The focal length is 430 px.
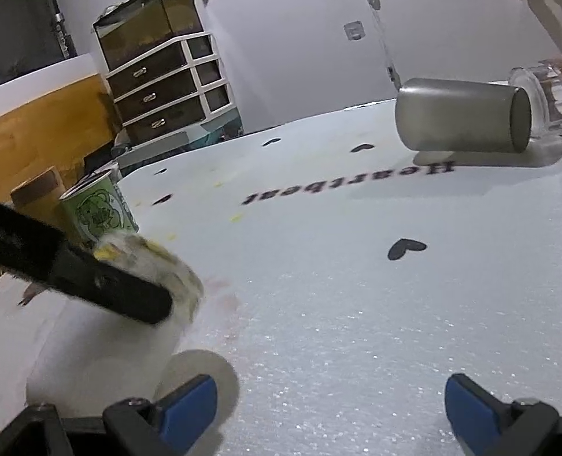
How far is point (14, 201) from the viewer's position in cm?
46.8

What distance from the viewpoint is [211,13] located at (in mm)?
1313

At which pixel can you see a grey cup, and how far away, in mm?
[464,115], 337 mm

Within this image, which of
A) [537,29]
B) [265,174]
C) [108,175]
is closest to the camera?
[108,175]

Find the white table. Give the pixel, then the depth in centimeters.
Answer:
(441, 306), 19.9 centimeters

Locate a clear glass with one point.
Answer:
(551, 95)

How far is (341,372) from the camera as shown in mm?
184

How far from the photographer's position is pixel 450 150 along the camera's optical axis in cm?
37.5

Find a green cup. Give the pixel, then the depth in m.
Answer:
(97, 213), 0.462 m

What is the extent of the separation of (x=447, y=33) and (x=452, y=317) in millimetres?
1153

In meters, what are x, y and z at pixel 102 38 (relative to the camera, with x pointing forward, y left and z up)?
(1.292, 0.627, 0.658)

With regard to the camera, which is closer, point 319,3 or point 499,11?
point 499,11

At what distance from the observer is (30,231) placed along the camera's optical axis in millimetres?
123

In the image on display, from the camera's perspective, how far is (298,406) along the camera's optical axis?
0.575ft

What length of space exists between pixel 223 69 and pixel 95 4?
652mm

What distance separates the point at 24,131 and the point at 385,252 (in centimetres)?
142.6

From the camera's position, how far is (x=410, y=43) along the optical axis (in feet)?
3.76

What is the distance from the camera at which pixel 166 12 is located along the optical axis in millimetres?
1177

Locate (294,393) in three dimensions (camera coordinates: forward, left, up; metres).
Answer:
(0.184, -0.005, -0.074)

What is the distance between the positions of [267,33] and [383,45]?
14.55 inches

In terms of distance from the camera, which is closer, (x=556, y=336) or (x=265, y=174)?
(x=556, y=336)
